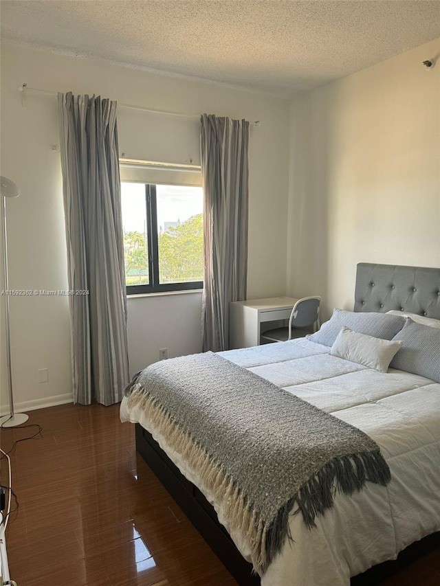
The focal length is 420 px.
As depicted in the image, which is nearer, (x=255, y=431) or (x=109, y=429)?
(x=255, y=431)

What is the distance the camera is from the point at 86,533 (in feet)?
6.59

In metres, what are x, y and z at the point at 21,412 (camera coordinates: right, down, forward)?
(-1.56, 0.94, 3.29)

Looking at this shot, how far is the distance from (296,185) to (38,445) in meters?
3.24

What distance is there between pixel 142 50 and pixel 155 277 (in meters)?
1.81

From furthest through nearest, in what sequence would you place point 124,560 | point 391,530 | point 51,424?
1. point 51,424
2. point 124,560
3. point 391,530

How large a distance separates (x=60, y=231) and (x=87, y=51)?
53.6 inches

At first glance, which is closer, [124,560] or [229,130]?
[124,560]

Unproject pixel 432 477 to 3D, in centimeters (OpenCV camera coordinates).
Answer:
(87, 75, 170)

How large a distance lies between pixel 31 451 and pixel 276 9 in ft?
10.3

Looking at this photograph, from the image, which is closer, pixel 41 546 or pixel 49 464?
pixel 41 546

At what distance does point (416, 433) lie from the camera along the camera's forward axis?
1745mm

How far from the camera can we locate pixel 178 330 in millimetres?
3936

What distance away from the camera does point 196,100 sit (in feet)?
12.2

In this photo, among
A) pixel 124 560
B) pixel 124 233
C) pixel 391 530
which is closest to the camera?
pixel 391 530

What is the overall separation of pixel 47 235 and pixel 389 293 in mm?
2696

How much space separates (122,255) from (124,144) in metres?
0.92

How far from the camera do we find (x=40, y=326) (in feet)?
10.9

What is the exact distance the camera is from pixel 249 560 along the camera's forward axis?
1.49 m

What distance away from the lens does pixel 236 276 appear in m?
4.03

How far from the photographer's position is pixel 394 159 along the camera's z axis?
10.6 ft

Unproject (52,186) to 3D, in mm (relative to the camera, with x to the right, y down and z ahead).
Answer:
(-1304, -830, 3252)

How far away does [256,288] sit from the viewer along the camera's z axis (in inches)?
168
